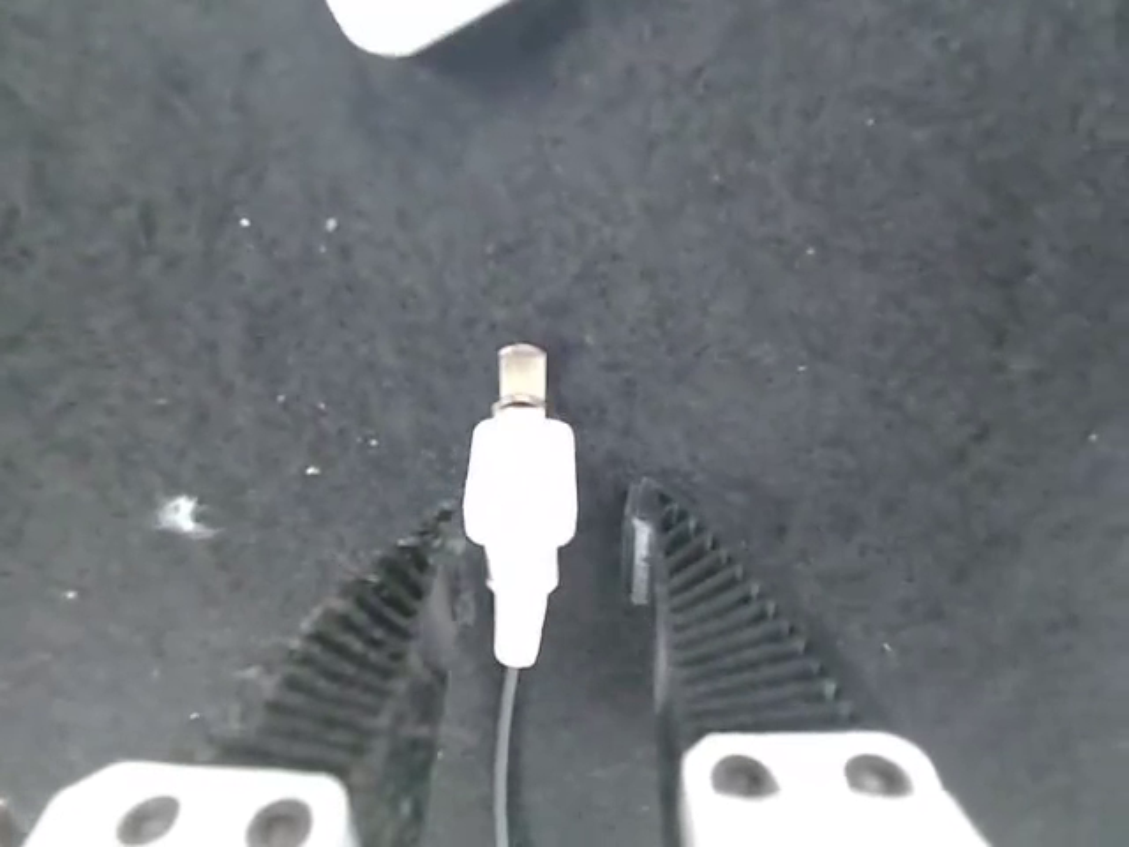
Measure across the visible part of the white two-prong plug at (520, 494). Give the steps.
Physical size ≈ 4.8 cm
Edges: (520, 344), (520, 667)
Size in the image = 667 - 344 = 323 px
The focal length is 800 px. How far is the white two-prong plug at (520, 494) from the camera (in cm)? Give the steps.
Distance from the camera = focal length * physical size / size in the image = 800 * 4.8 / 323 = 11.9 cm
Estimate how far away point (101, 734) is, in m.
0.134
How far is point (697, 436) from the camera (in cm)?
12.2
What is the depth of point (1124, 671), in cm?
14.6
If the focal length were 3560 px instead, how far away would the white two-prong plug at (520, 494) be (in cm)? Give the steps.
Distance from the camera = focal length * physical size / size in the image = 3560 * 4.8 / 323 = 52.9 cm
